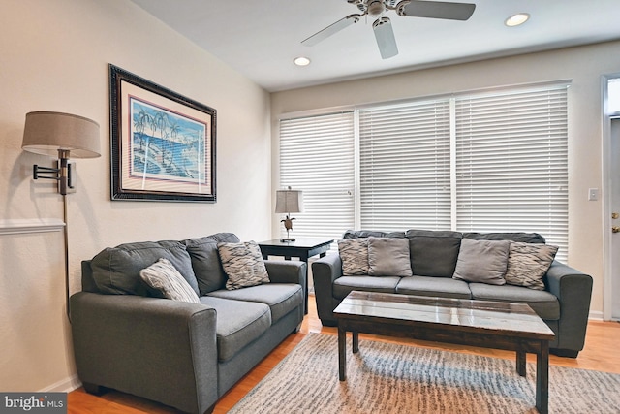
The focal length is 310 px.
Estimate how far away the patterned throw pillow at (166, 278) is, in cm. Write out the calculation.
Endpoints: (158, 259), (199, 303)
Physical span ~ 38.0 cm
Apparent span = sqrt((199 - 158)**2 + (303 - 259)**2) = 60 px
Distance from the camera = focal length * physical span / apparent span = 310 * 38.0 / 60 = 196.3 cm
